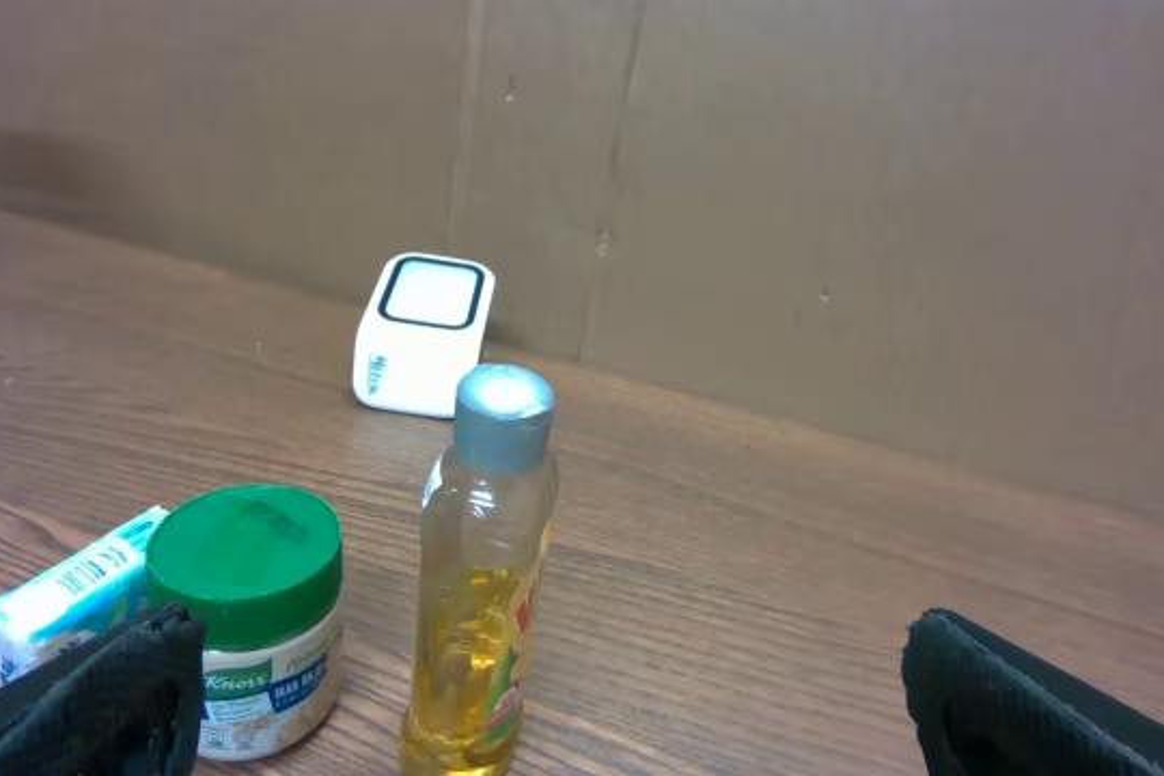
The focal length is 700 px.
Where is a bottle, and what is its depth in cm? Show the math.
Pixel: (494, 481)
Edge pixels: (422, 564), (535, 582)
Size in pixels = √((535 − 422)² + (582 − 564)²) = 114 px
Actual size ≈ 3.8 cm
Distance = focal length × actual size ÷ size in pixels = 700 × 3.8 ÷ 114 = 23.3 cm
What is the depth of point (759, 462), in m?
0.54
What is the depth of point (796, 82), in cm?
52.7
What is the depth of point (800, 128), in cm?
53.7
